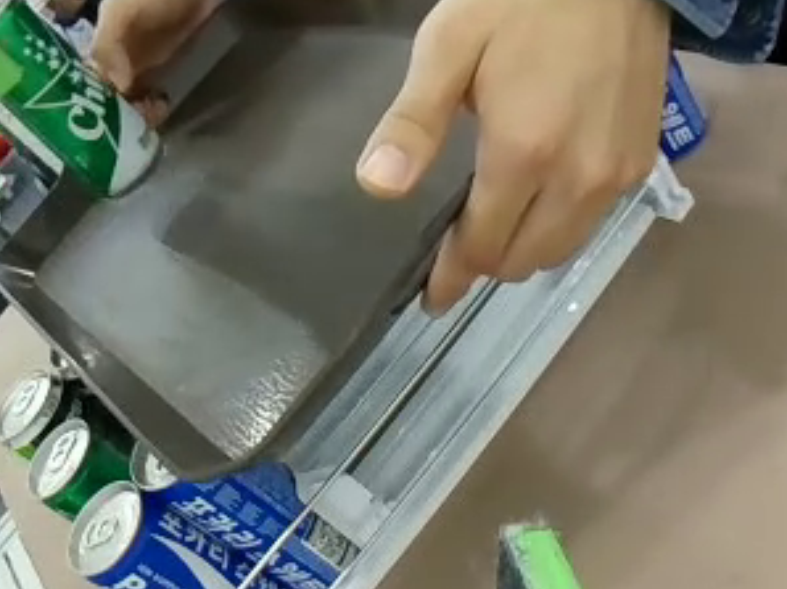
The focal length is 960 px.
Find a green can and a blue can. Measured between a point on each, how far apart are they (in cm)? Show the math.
Green can: pixel (77, 120), depth ~ 52.9 cm
Blue can: pixel (120, 550), depth ~ 43.7 cm
Difference in the image plane ~ 22.6 cm
Depth difference = 52.9 - 43.7 = 9.2 cm
Total distance = sqrt(difference in the image plane**2 + depth difference**2) = sqrt(22.6**2 + 9.2**2) = 24.4 cm
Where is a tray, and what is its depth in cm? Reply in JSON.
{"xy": [212, 299], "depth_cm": 50.3}
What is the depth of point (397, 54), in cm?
53.9
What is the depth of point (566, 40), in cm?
32.1
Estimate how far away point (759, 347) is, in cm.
44.8
